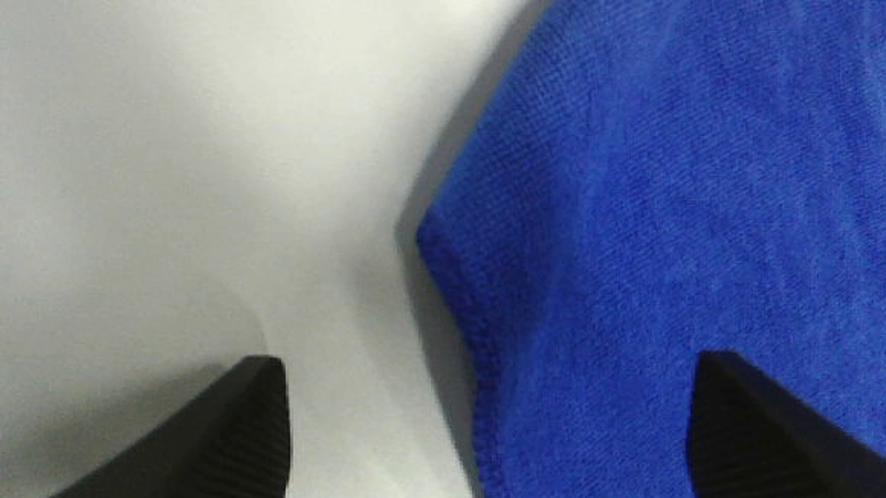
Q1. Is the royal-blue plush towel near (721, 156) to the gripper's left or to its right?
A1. Should be right.

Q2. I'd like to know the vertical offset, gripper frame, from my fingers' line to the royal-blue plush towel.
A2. Moving 22 mm up aligns it.

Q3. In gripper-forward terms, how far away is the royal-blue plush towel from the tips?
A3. 67 mm along the approach axis.

